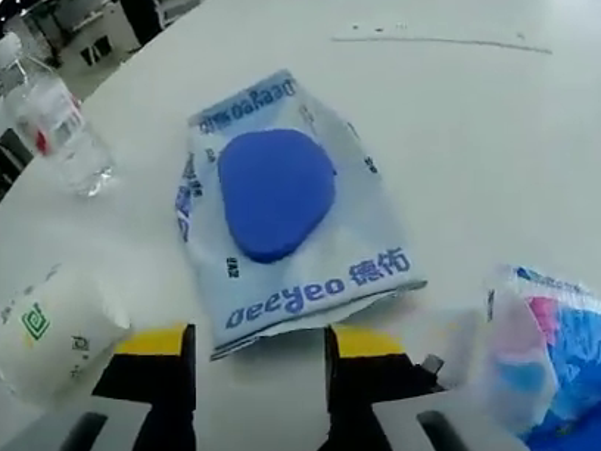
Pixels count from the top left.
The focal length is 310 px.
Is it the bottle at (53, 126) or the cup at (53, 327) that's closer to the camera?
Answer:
the cup
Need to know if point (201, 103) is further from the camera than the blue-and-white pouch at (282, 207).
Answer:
yes
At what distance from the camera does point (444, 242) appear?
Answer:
about 16.2 centimetres
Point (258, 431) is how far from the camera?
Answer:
about 12.4 centimetres
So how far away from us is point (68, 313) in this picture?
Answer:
about 12.5 centimetres
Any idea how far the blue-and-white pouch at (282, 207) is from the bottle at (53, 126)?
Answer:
about 20.4 centimetres
